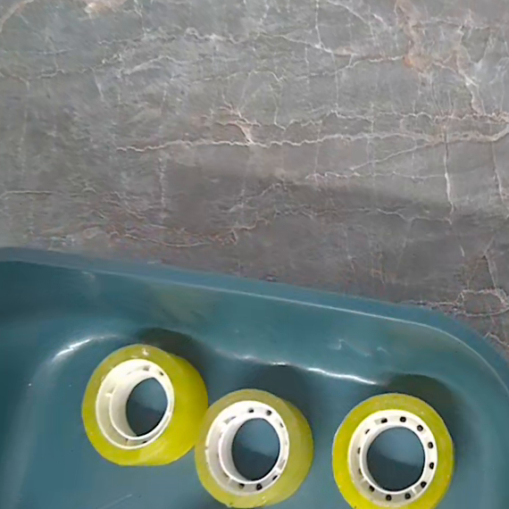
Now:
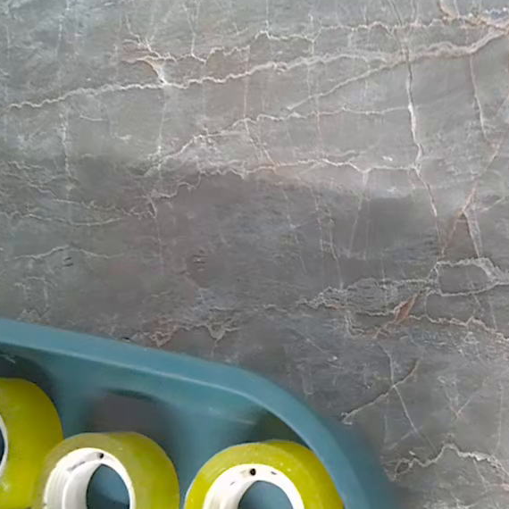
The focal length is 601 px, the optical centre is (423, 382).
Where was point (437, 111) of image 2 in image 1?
[466, 180]
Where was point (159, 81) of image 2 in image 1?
[246, 140]
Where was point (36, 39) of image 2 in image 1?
[143, 99]
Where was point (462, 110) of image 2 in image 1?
[485, 180]
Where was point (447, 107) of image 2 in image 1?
[474, 178]
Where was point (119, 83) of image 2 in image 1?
[212, 139]
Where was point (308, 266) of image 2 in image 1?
[361, 287]
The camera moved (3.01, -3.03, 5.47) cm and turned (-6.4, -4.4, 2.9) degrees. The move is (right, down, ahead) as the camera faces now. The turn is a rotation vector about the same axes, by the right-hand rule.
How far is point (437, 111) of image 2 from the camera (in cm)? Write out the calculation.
Same point in image 1: (466, 180)
Lens distortion: small, but non-square pixels can throw off triangulation
Depth by eye ≈ 20.2 cm
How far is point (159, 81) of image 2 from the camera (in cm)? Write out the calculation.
Same point in image 1: (246, 140)
Lens distortion: small, but non-square pixels can throw off triangulation
Depth by eye ≈ 22.5 cm
